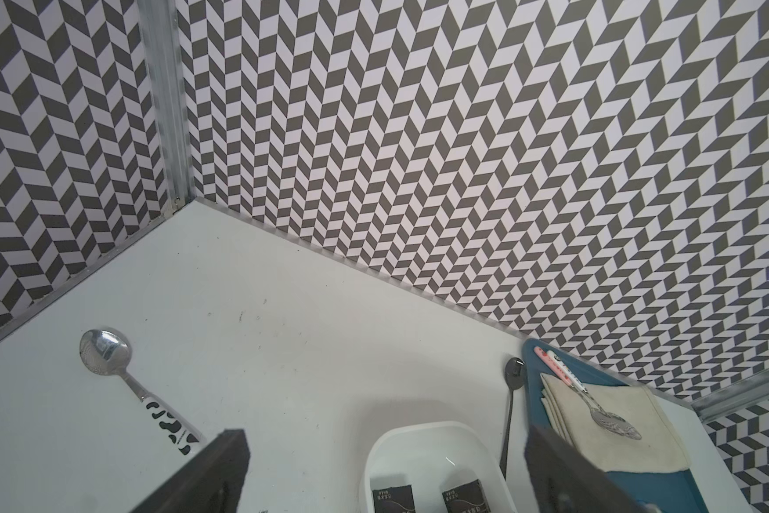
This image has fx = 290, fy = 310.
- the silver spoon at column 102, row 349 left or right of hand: left
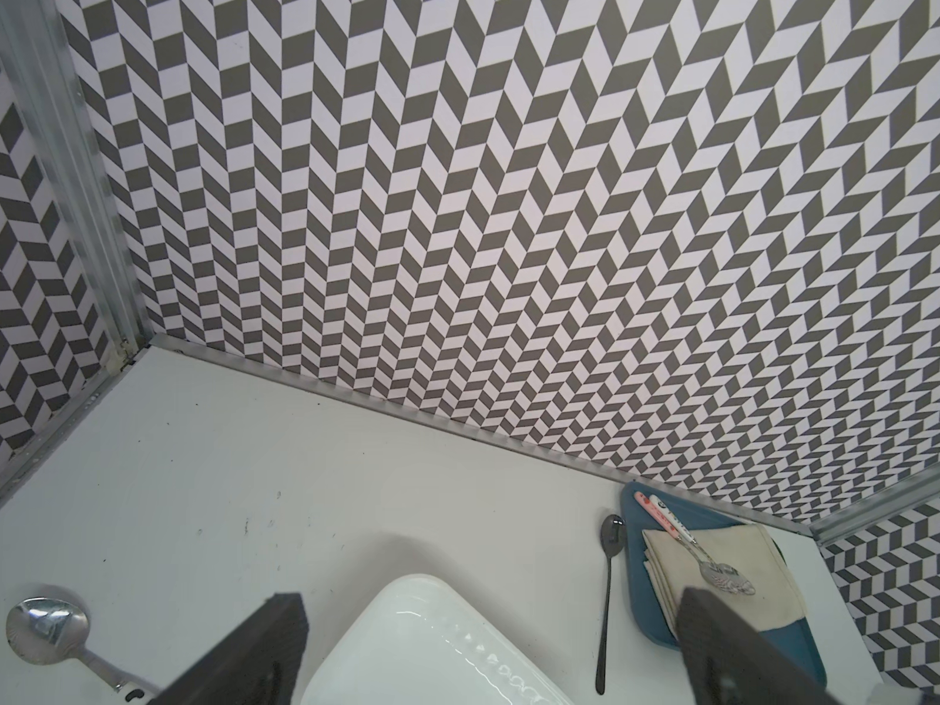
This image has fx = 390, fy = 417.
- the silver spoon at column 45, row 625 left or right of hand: left
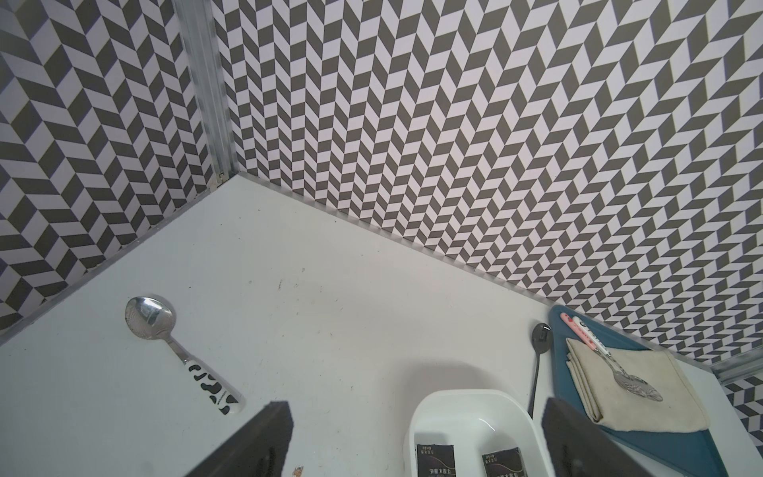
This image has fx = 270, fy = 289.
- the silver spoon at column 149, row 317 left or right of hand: left
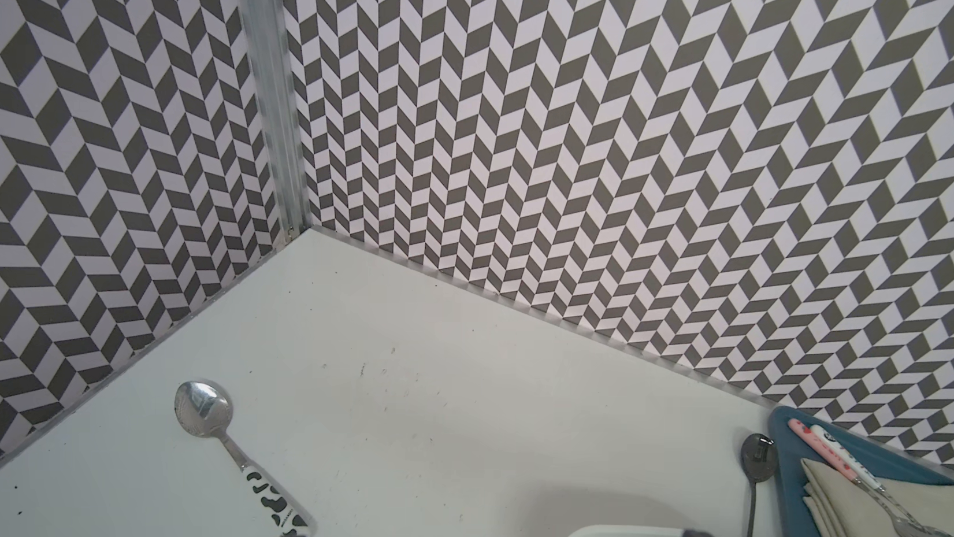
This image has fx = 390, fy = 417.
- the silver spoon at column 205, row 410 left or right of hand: left
